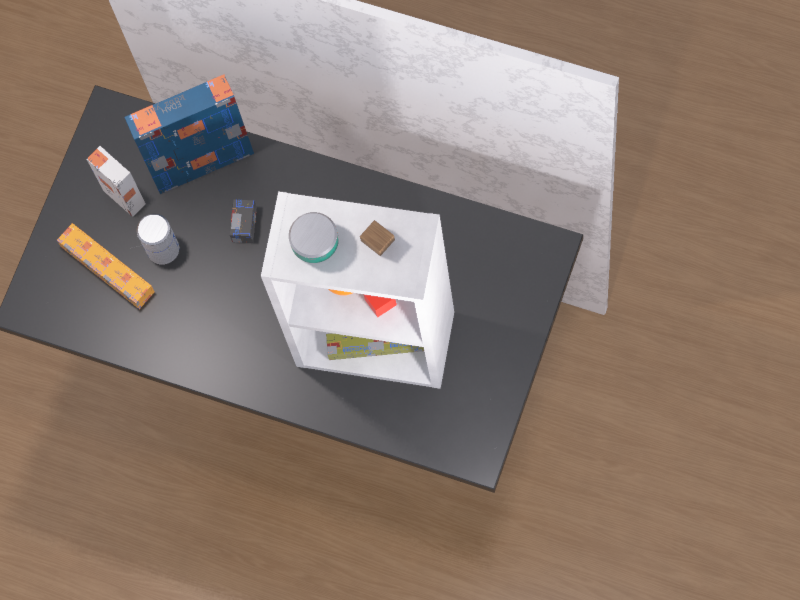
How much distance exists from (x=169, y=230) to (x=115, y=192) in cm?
14.9

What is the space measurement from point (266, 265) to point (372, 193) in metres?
0.66

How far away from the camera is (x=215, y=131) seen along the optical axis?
14.422ft

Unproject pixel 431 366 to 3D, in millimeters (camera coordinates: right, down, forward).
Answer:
(60, 126, 4243)

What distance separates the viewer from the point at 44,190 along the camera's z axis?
5.60 meters

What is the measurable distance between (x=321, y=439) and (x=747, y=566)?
1041mm

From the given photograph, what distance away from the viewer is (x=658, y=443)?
5280mm

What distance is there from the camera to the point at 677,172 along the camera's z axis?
5.49 m

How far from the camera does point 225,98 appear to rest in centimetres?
429.3

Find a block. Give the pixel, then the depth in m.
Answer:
(377, 238), 3.883 m

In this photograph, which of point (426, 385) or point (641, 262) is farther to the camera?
point (641, 262)

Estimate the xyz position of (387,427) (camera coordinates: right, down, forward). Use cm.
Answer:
(-2.4, 24.8, 436.0)

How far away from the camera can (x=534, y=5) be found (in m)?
5.67

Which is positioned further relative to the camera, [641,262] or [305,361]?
[641,262]

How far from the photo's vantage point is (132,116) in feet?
14.09

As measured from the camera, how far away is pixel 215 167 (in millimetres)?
4546

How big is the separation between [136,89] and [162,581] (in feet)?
4.15

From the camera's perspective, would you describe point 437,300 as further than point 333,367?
No
